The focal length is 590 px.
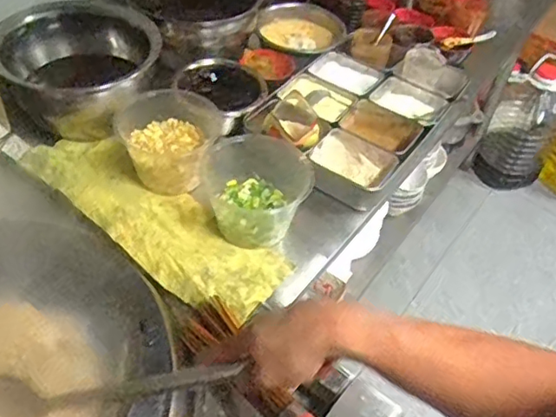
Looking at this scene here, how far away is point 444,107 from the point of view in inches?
45.11

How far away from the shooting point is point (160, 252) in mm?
906

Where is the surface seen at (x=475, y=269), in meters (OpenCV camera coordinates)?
(0.621, 0.191, 1.868)

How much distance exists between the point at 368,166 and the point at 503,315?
108.8 centimetres

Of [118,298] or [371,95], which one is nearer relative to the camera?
[118,298]

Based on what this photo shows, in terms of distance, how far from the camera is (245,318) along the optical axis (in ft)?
2.713

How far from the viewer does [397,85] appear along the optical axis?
1190 mm

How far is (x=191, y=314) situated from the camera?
33.82 inches

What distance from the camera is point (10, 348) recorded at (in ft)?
2.504

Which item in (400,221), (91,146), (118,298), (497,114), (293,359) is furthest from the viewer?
(497,114)

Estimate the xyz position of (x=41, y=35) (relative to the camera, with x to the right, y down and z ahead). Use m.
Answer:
(-0.430, -0.313, 1.070)

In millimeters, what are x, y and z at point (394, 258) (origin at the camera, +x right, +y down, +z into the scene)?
(343, 148, 1754)

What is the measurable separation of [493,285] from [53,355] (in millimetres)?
1470

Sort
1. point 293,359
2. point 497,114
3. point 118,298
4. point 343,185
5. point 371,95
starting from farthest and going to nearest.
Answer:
1. point 497,114
2. point 371,95
3. point 343,185
4. point 118,298
5. point 293,359

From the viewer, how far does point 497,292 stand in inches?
73.61

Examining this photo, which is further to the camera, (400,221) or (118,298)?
(400,221)

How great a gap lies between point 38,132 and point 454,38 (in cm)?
92.1

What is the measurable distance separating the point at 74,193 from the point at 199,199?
0.207 m

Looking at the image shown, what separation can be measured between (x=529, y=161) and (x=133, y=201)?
1.649m

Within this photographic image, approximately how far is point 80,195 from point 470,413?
0.717 m

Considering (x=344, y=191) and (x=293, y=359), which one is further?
(x=344, y=191)

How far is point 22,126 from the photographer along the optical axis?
3.451 ft

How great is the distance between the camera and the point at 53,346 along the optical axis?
2.500 feet
